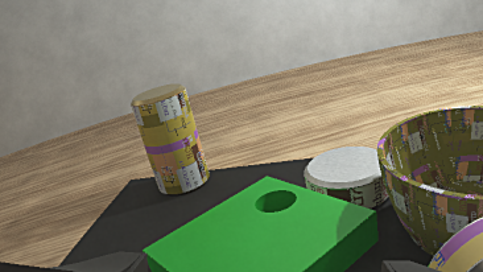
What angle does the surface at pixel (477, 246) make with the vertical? Approx. 64 degrees.
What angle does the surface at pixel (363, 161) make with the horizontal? Approx. 0 degrees.
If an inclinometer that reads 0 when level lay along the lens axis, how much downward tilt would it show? Approx. 20 degrees.
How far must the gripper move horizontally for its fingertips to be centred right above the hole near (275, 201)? Approx. 206 mm.
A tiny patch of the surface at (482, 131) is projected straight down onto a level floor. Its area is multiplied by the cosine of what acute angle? Approx. 79 degrees.
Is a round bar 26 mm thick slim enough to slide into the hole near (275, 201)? Yes.
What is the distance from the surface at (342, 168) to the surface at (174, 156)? Approx. 191 mm.
